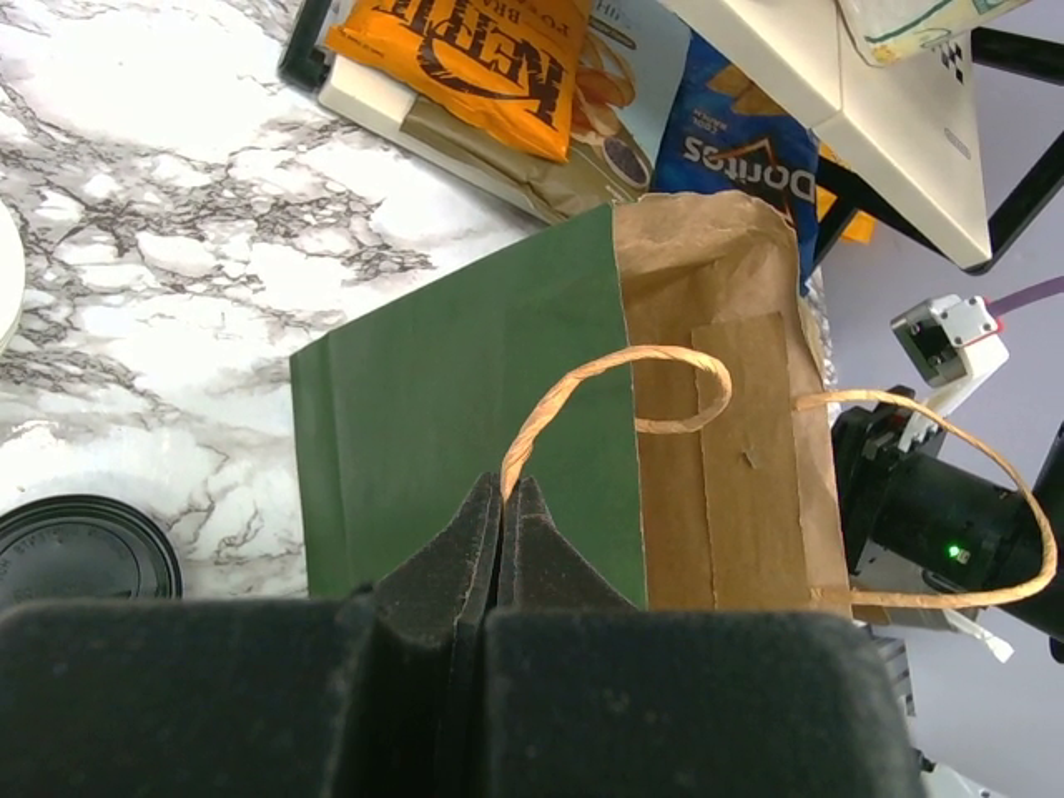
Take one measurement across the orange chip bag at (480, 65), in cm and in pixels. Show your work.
True size ≈ 17.3 cm
Edge pixels: (325, 40), (574, 80)
Size in the image = √((574 − 325)² + (80 − 40)²) = 252 px
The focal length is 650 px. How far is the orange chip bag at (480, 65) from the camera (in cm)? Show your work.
Depth = focal length × true size / size in the image = 650 × 17.3 / 252 = 44.6 cm
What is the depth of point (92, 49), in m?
0.353
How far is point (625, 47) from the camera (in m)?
0.524
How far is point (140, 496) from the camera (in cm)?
33.8
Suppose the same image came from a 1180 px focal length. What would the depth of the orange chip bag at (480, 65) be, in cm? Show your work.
Depth = focal length × true size / size in the image = 1180 × 17.3 / 252 = 81.0 cm
